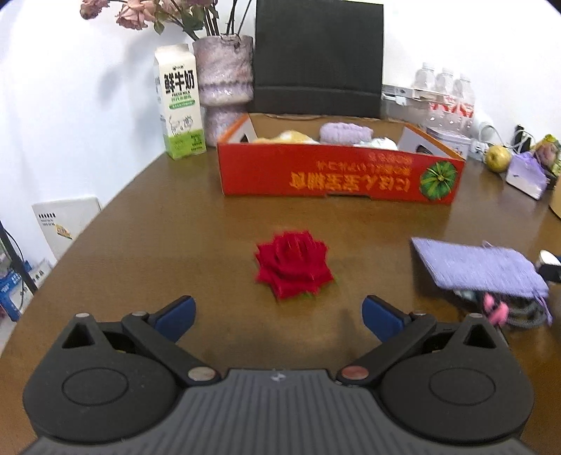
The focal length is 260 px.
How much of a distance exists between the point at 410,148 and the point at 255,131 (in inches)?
12.03

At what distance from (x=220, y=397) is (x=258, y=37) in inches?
21.19

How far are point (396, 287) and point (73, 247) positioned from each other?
0.353 metres

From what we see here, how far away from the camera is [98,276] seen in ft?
0.689

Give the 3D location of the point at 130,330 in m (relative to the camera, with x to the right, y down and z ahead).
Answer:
(-0.052, 0.034, 0.077)

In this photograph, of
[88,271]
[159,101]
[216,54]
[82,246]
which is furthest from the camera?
[159,101]

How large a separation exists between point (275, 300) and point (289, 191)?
0.166m

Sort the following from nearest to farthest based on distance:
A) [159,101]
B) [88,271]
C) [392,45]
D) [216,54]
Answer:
[88,271] < [216,54] < [159,101] < [392,45]

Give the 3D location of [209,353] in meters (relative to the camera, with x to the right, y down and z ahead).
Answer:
(-0.046, 0.079, 0.155)

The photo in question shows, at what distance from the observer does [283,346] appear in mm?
160

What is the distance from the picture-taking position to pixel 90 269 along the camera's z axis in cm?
21.7

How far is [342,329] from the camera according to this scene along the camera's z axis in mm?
169

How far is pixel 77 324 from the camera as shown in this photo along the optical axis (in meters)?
0.071

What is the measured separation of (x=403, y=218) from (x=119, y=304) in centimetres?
31.0

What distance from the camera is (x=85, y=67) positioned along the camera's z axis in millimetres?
471

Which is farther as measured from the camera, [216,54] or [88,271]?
[216,54]

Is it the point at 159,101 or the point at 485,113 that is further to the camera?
the point at 485,113

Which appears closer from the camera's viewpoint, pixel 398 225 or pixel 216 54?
pixel 398 225

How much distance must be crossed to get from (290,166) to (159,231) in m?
0.169

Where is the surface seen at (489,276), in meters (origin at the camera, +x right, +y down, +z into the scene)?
(0.178, 0.036, 0.166)

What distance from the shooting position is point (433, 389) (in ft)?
0.153

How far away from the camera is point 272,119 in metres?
0.477

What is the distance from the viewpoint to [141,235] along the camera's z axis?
26.7 cm
